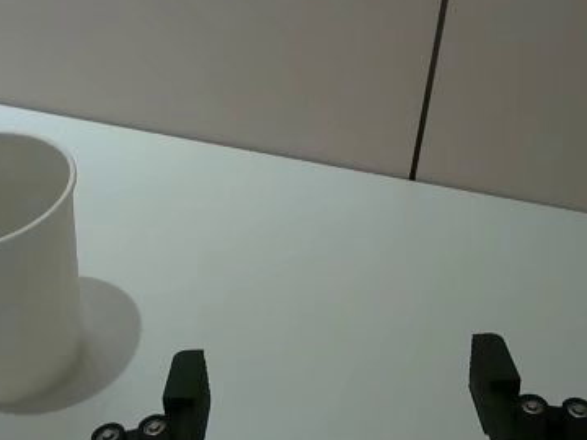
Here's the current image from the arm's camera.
The range from the camera to the surface at (414, 46) is 42 cm.
The range from the camera to the surface at (439, 108) is 44 cm.
The surface at (511, 385) lies at roughly 16 cm from the camera.
The surface at (503, 404) has a depth from the camera of 16 cm.
The nearer to the camera, of the surface at (212, 318) and the surface at (553, 147), is the surface at (212, 318).
The surface at (163, 274) appears at a camera distance of 40 cm.
